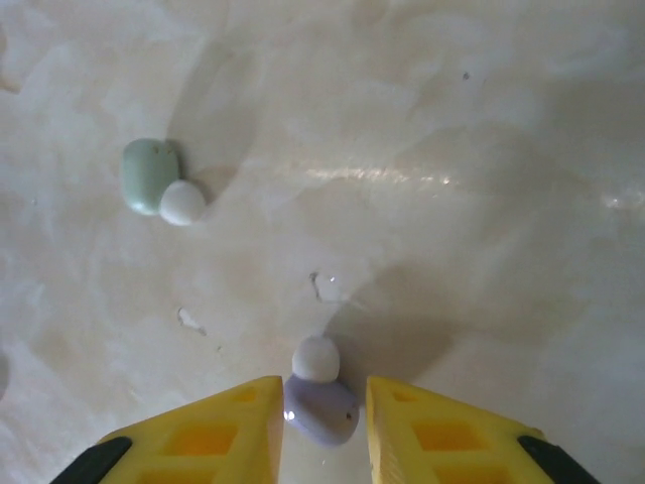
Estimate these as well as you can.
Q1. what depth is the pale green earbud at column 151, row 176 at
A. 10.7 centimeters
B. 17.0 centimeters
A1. A. 10.7 centimeters

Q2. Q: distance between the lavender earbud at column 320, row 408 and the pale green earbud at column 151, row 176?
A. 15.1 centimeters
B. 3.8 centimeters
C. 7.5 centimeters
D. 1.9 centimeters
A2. C. 7.5 centimeters

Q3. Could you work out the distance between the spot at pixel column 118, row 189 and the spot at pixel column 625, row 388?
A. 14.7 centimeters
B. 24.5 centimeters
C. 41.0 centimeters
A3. A. 14.7 centimeters

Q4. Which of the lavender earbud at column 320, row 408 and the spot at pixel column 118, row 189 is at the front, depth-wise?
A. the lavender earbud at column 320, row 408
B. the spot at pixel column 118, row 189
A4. A. the lavender earbud at column 320, row 408

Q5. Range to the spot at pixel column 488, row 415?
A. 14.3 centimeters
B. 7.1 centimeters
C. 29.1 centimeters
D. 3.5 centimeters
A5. B. 7.1 centimeters

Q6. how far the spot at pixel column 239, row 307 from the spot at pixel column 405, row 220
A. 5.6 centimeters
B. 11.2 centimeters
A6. A. 5.6 centimeters

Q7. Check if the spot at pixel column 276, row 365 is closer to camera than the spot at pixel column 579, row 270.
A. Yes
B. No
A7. B. No

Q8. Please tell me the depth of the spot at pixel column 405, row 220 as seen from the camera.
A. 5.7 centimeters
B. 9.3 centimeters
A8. B. 9.3 centimeters

